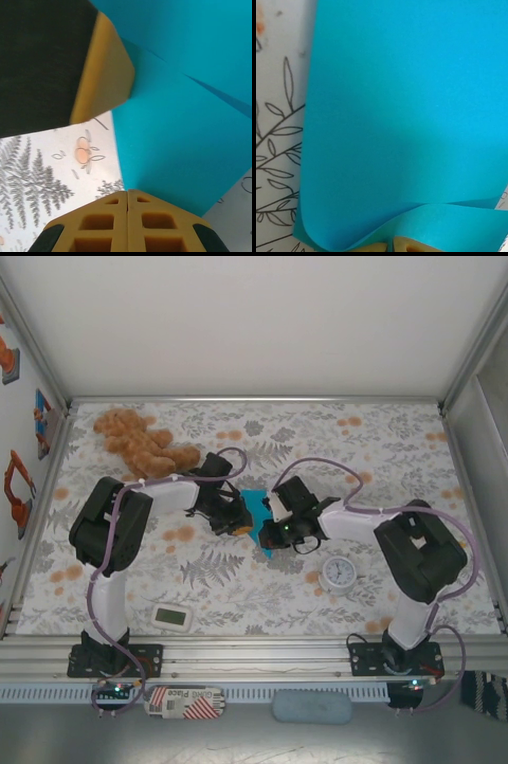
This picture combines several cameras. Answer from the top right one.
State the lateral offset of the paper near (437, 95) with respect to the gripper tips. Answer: It comes to 1.4 centimetres right.
